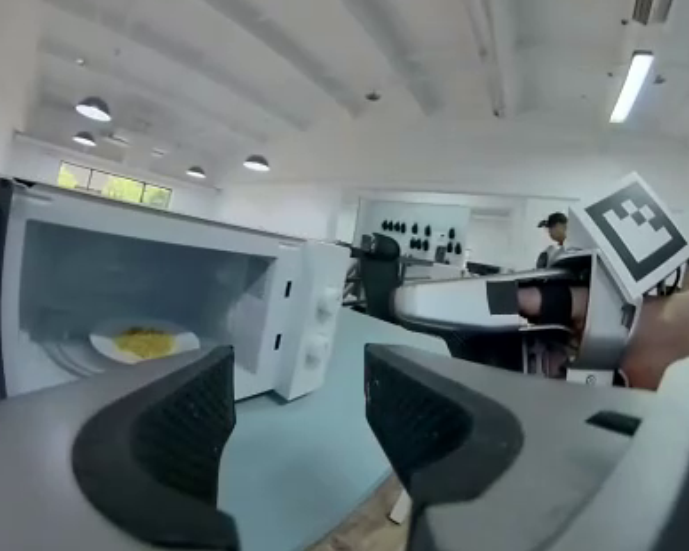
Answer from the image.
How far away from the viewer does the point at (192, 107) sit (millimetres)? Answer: 3874 millimetres.
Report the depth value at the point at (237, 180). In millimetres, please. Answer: 5593 millimetres.
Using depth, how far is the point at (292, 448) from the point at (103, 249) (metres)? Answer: 0.443 metres.
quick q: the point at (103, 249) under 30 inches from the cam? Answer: Yes.
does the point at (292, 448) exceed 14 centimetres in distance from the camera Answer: Yes.
